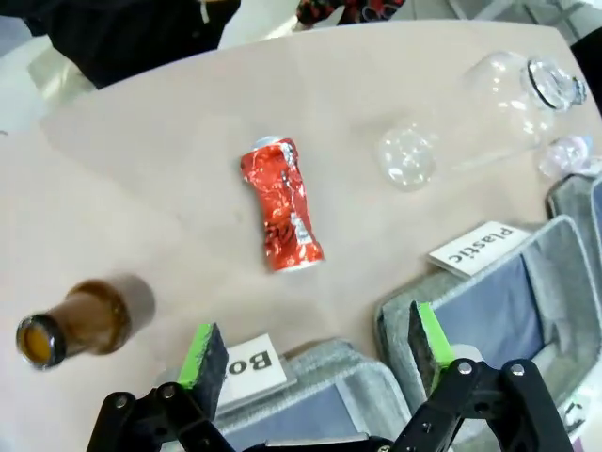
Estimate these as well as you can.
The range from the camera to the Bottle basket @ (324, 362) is 29.4cm.
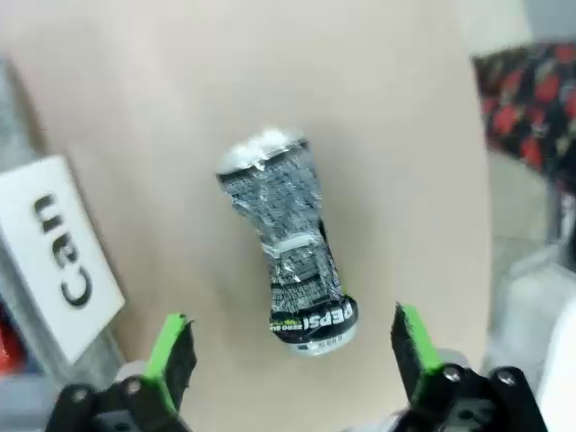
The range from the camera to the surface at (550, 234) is 140.4cm.
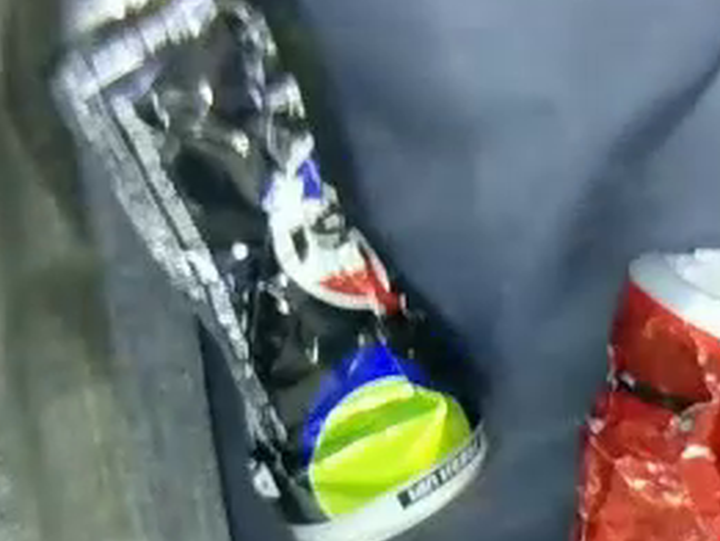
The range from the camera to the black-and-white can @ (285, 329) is 22.6cm.
